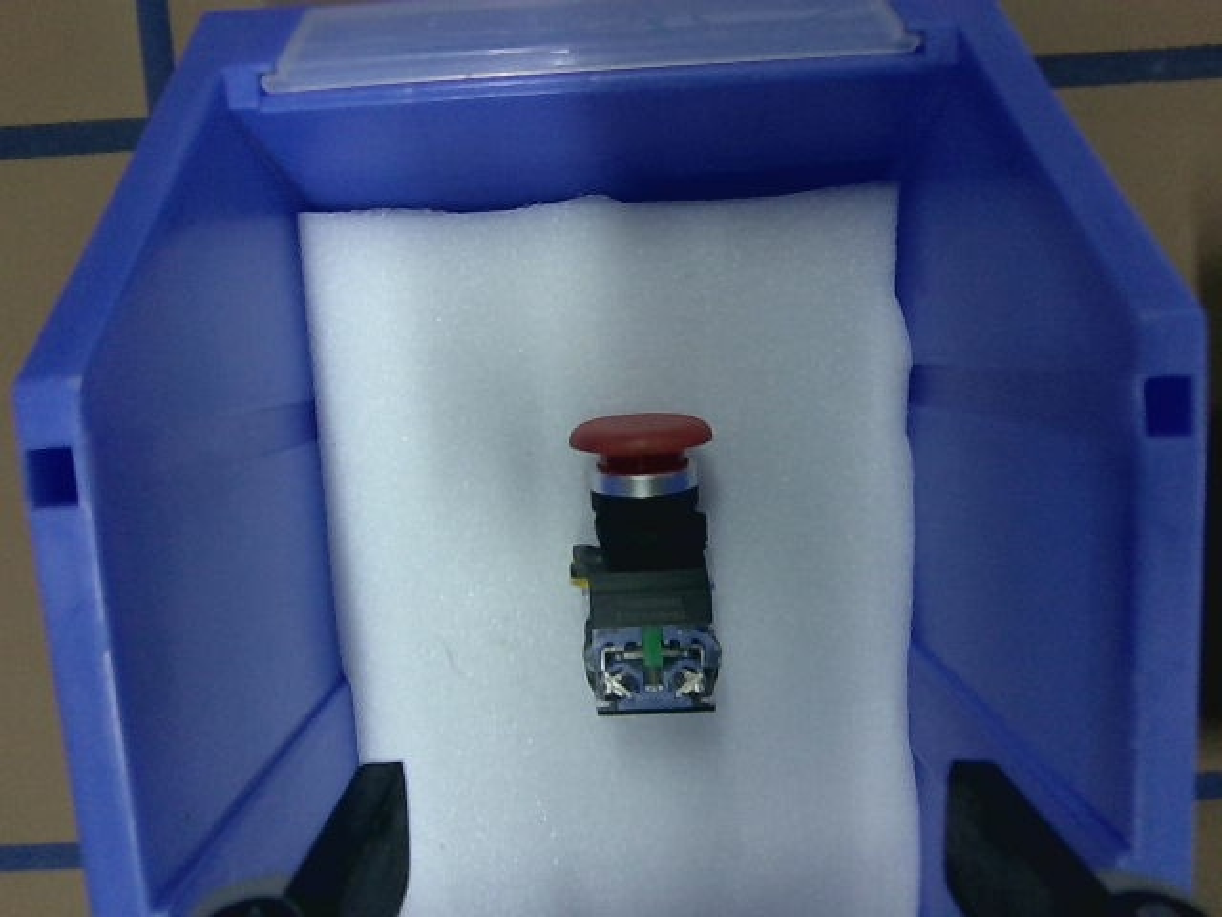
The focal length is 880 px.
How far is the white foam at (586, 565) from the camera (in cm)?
26.1
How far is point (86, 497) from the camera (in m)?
0.159
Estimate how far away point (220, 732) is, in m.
0.200
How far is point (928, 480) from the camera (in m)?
0.247
